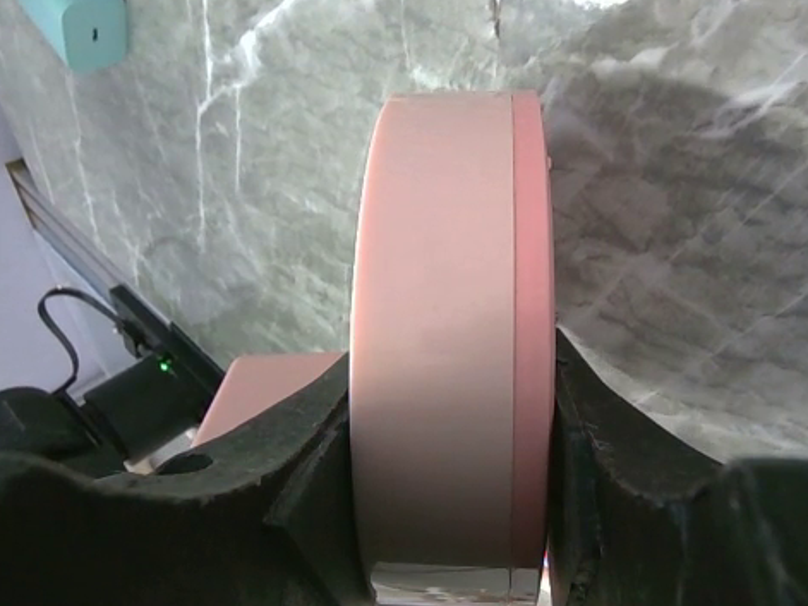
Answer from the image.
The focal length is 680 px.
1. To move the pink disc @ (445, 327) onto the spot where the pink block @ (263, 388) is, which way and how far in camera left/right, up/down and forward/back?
47 millimeters to the left, 22 millimeters down, 67 millimeters forward
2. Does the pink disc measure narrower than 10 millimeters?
no
